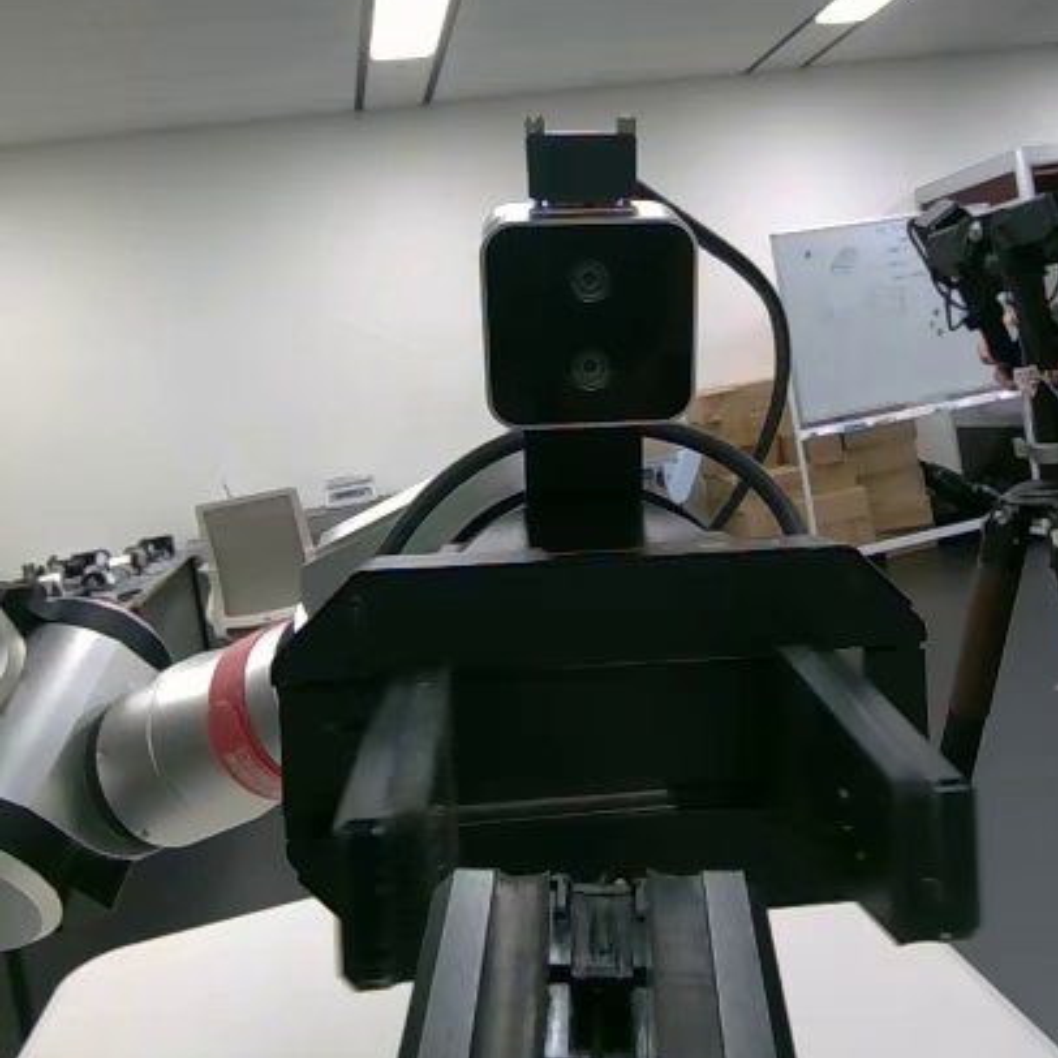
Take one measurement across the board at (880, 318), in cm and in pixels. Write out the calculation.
True size ≈ 88.9 cm
Edge pixels: (863, 222), (897, 407)
Size in the image = √((897 - 863)² + (407 - 222)²) = 188 px
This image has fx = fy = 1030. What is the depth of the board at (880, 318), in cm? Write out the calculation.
Distance = focal length × true size / size in the image = 1030 × 88.9 / 188 = 487.1 cm
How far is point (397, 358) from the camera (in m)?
5.029
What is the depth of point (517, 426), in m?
0.199
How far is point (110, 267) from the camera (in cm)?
481.9
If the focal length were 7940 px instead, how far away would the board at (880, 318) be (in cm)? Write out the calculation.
Distance = focal length × true size / size in the image = 7940 × 88.9 / 188 = 3754.6 cm
